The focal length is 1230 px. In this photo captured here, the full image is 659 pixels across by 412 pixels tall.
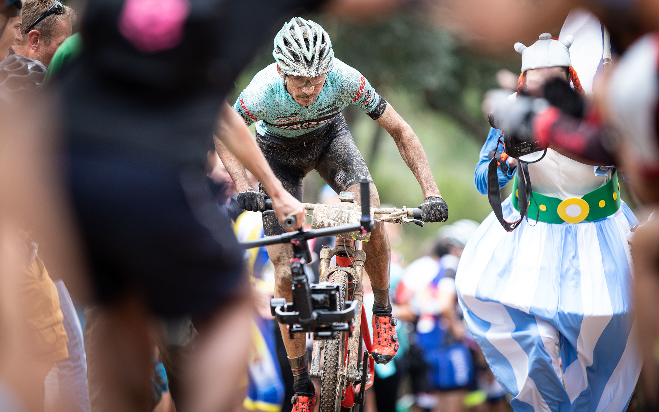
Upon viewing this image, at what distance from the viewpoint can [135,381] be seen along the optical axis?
451 centimetres

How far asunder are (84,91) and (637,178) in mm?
1707

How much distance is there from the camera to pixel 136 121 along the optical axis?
143 inches

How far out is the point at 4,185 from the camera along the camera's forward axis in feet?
12.5

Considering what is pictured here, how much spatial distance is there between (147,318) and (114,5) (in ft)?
4.00

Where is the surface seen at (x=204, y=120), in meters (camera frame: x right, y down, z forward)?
(-0.39, -0.27, 3.83)

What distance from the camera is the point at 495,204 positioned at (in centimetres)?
830

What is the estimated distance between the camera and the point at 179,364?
4625 mm

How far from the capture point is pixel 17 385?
4312 mm

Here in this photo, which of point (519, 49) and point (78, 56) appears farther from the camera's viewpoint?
point (519, 49)

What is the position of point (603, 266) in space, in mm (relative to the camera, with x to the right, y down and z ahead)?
(1806, 395, 8125)

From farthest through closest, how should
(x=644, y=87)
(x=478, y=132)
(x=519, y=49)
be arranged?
1. (x=478, y=132)
2. (x=519, y=49)
3. (x=644, y=87)

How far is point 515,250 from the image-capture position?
8.71 m

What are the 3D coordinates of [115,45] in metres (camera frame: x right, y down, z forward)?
(-0.63, -0.47, 3.64)

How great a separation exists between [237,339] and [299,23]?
489 centimetres

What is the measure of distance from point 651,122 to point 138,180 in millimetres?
1476

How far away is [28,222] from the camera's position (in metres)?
3.85

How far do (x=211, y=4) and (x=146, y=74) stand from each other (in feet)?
0.94

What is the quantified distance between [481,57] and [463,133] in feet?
106

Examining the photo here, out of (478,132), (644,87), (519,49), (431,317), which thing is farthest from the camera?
(478,132)

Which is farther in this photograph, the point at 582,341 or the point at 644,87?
the point at 582,341

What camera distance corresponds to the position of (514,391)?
825cm
